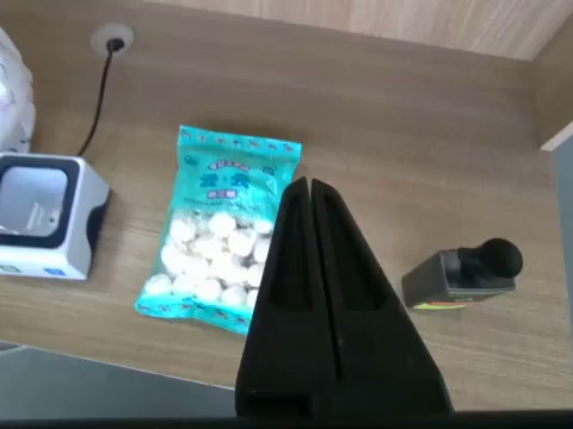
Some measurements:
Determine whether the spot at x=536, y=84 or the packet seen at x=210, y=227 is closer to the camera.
the packet seen at x=210, y=227
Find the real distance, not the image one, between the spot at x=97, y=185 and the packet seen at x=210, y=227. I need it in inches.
approximately 5.1 inches
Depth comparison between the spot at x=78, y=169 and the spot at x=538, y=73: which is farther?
the spot at x=538, y=73
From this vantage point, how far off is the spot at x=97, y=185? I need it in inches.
approximately 15.9 inches
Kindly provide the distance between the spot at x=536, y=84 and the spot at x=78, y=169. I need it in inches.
approximately 22.7 inches
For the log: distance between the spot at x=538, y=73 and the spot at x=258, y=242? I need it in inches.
approximately 17.5 inches
